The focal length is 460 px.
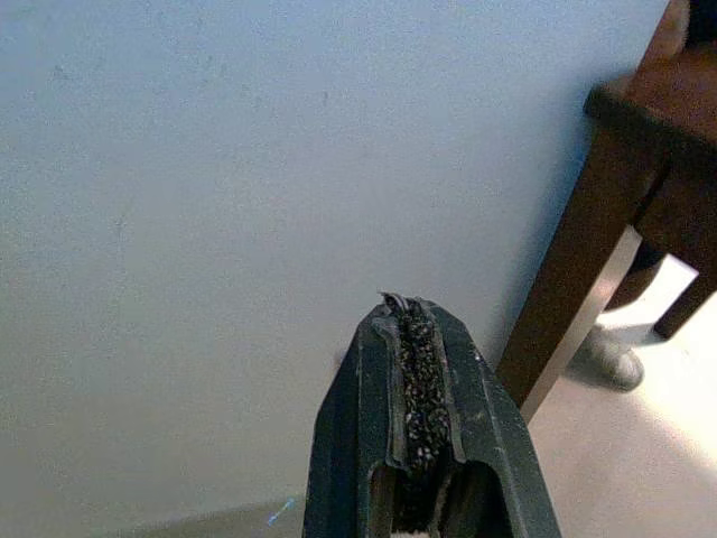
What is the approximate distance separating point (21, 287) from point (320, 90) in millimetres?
236

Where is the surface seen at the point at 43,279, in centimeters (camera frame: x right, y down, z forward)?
(-21.0, 1.1, 30.2)

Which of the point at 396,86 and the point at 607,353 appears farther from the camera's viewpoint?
the point at 607,353

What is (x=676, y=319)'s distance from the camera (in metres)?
1.056

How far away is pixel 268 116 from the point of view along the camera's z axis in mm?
284

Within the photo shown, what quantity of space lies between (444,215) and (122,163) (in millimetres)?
234

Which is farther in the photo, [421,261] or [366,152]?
[421,261]

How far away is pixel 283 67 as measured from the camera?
10.60 inches

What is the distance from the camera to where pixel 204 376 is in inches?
15.77

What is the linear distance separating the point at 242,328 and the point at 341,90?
20.9 cm

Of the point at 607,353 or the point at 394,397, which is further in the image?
the point at 607,353

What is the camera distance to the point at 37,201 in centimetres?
27.2

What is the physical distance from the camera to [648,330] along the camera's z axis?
3.673 feet

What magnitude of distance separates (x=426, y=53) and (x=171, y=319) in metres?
0.267

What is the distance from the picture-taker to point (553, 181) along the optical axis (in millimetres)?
383

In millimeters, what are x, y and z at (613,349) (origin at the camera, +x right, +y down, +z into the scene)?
(564, 190, 1002)

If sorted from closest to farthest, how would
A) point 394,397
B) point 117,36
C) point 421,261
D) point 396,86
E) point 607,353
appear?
point 394,397, point 117,36, point 396,86, point 421,261, point 607,353

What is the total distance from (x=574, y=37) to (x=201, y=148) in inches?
10.37

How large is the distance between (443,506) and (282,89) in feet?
0.841

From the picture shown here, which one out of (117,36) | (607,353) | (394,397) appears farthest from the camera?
(607,353)

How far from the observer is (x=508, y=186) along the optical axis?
373 mm

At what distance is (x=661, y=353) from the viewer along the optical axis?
107.3cm

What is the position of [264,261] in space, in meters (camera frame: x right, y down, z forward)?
(-0.071, -0.001, 0.349)
